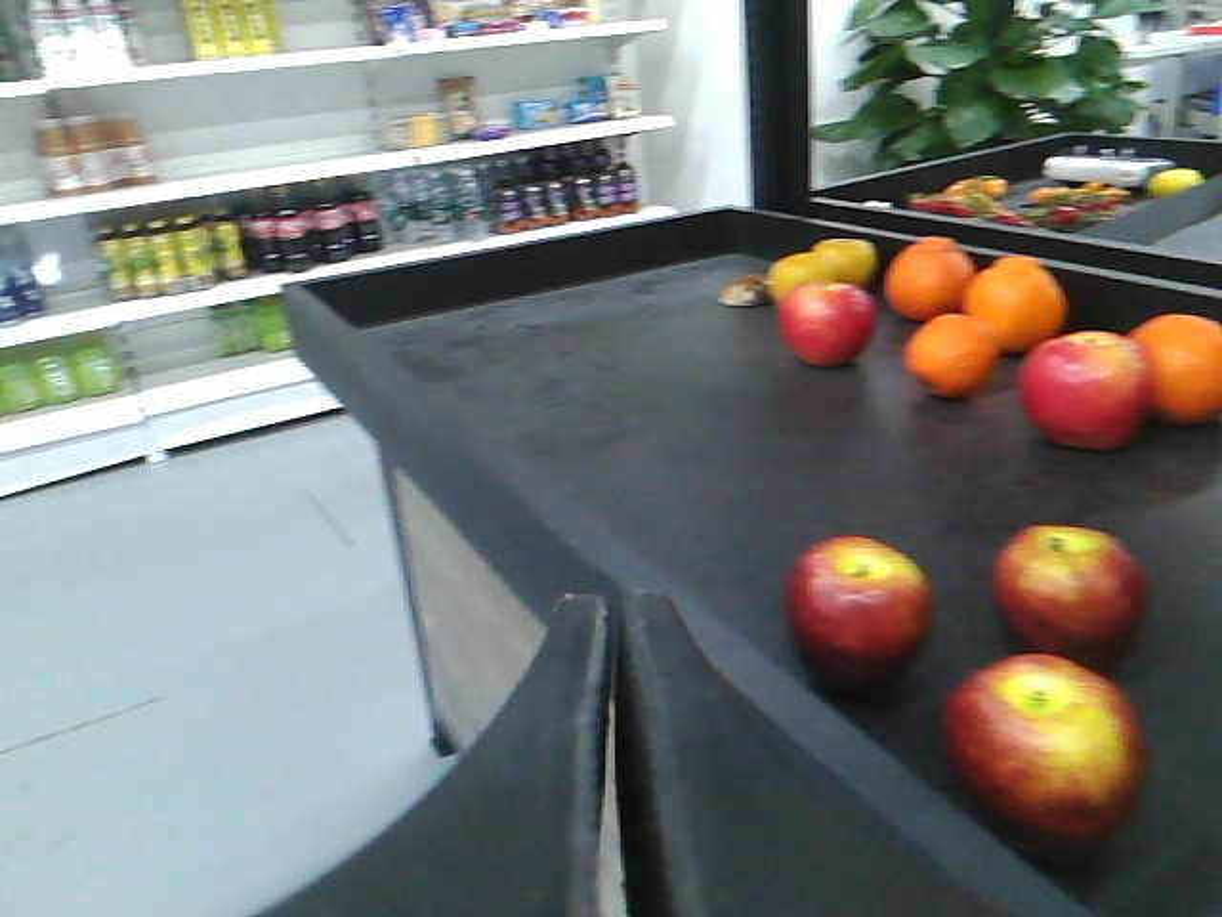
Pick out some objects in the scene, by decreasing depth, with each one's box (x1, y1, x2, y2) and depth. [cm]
- dark glass bottle: [346, 187, 384, 254]; 296.3 cm
- white shelf: [137, 352, 313, 416]; 277.0 cm
- green leafy plant: [811, 0, 1165, 166]; 274.3 cm
- white shelf: [0, 394, 143, 455]; 263.8 cm
- white shelf: [0, 206, 676, 348]; 260.9 cm
- brown bottle: [67, 117, 113, 193]; 257.6 cm
- brown bottle: [36, 118, 84, 197]; 253.5 cm
- orange fruit: [884, 237, 976, 321]; 108.4 cm
- red apple: [777, 283, 878, 367]; 97.3 cm
- orange fruit: [962, 256, 1069, 353]; 96.5 cm
- orange fruit: [903, 313, 1001, 397]; 87.0 cm
- orange fruit: [1130, 313, 1222, 424]; 77.5 cm
- red apple: [1020, 331, 1153, 449]; 74.6 cm
- red apple: [993, 525, 1149, 671]; 48.8 cm
- red apple: [789, 535, 932, 693]; 48.6 cm
- red apple: [943, 653, 1146, 856]; 38.2 cm

